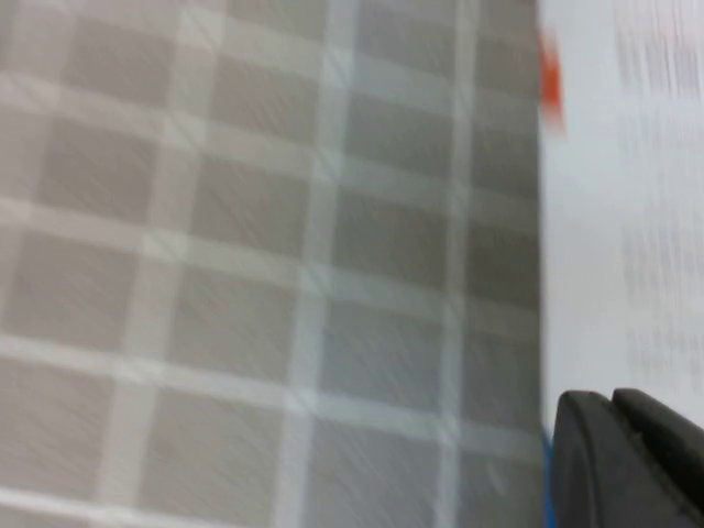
Please tell me the depth of the checked cloth at (276, 276) as seen from the camera. Use a full sentence.
Answer: The camera's distance to the checked cloth at (276, 276) comes out to 23.2 centimeters.
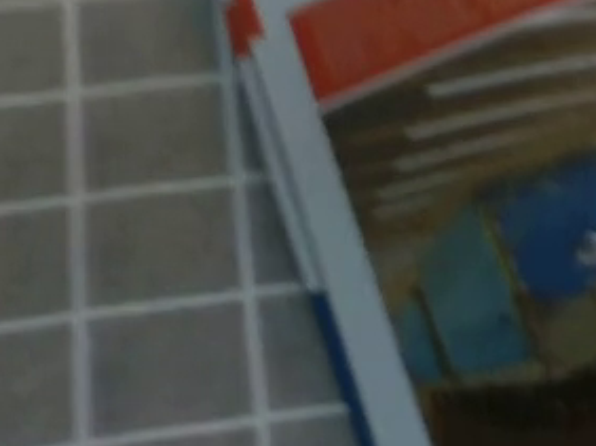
Please tell me the depth of pixel (311, 309) as seen from the camera. Use a full sentence.
Answer: The camera's distance to pixel (311, 309) comes out to 37.1 centimeters.
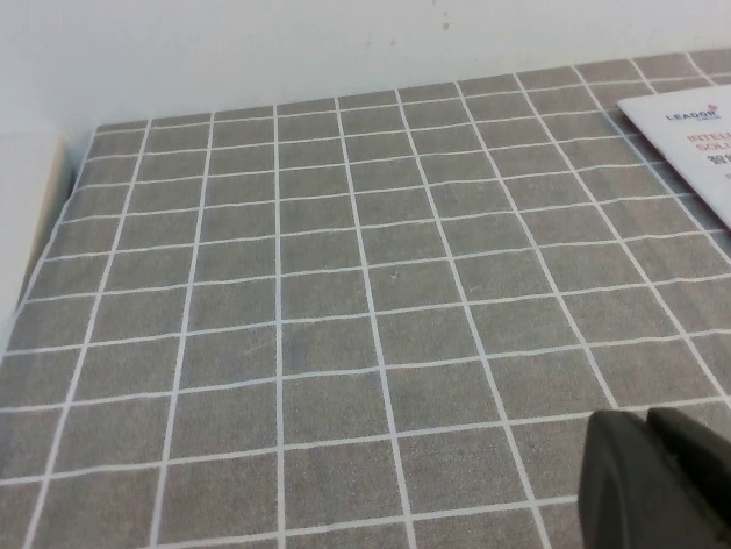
Please tell me the depth of pixel (177, 243) as seen from the camera. Use a full sentence.
Answer: The camera's distance to pixel (177, 243) comes out to 42.3 centimeters.
